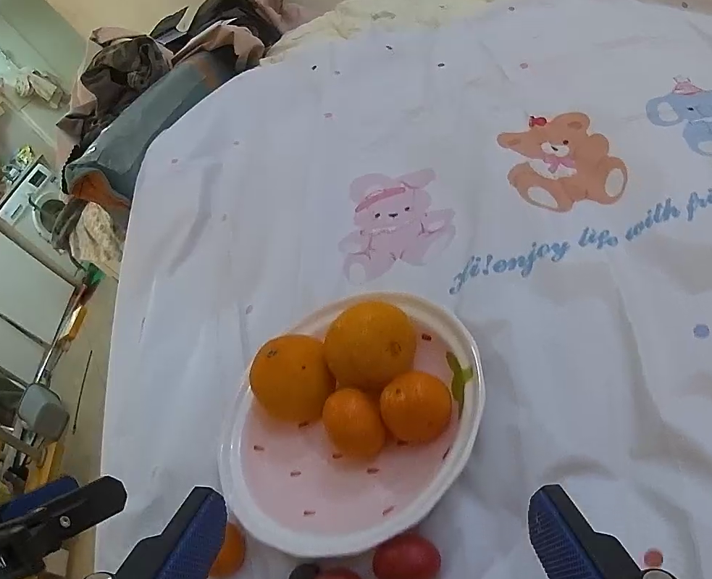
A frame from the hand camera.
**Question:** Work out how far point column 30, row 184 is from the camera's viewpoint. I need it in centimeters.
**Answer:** Roughly 227.1 cm from the viewpoint.

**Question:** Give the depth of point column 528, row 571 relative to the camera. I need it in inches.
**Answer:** About 7.0 in.

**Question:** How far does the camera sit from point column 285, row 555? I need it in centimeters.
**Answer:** Around 24.8 cm.

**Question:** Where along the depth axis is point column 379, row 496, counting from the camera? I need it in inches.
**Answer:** Point column 379, row 496 sits about 9.8 in away.

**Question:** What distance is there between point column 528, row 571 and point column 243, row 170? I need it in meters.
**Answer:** It comes to 0.587 m.

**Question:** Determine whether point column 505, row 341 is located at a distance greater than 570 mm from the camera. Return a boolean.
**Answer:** false

